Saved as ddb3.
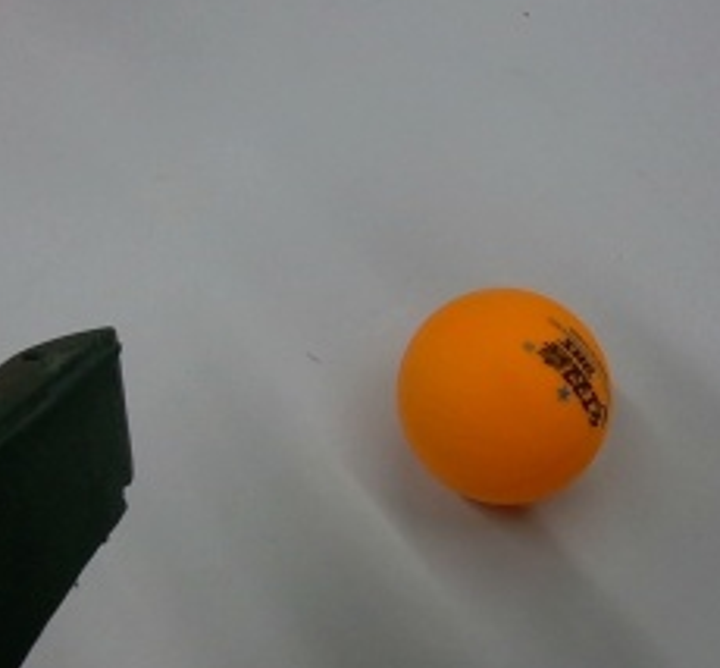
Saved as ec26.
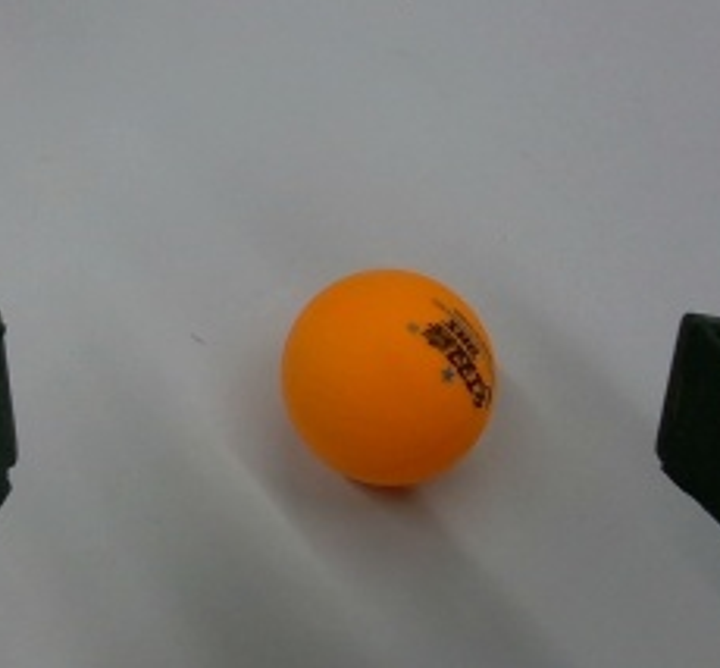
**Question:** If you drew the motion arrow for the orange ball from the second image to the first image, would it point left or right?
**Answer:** Right

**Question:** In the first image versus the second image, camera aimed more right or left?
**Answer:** Left

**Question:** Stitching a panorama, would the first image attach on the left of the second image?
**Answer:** Yes

